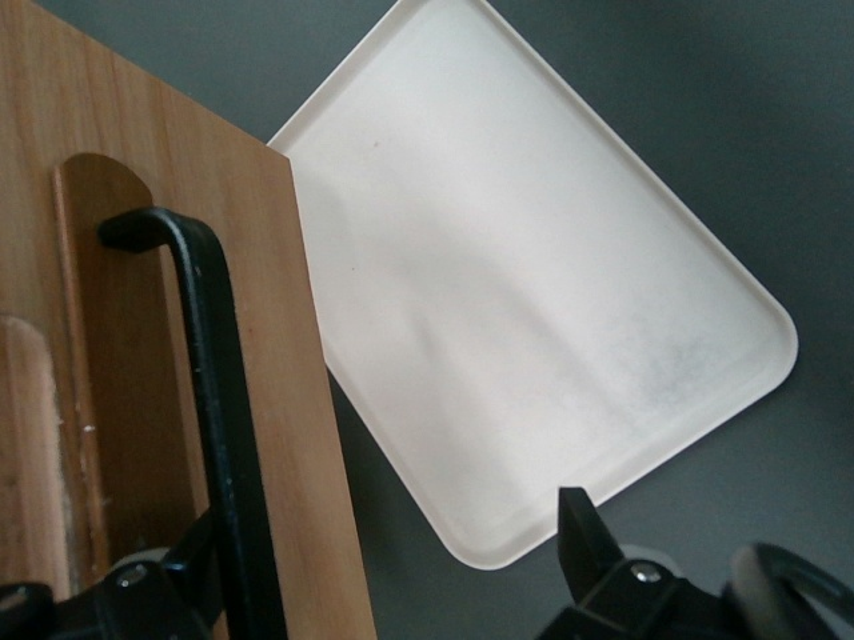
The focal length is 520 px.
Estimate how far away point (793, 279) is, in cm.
30.9
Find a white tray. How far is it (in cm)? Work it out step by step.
Position in the image: (538, 326)
Opposite edges: (359, 44), (645, 473)
Size in the image = sqrt((645 - 359)**2 + (473 - 44)**2) = 516 px
Actual size ~ 38.6 cm
Depth = focal length * actual size / size in the image = 520 * 38.6 / 516 = 38.9 cm
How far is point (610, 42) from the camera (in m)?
0.35
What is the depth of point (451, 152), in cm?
39.0
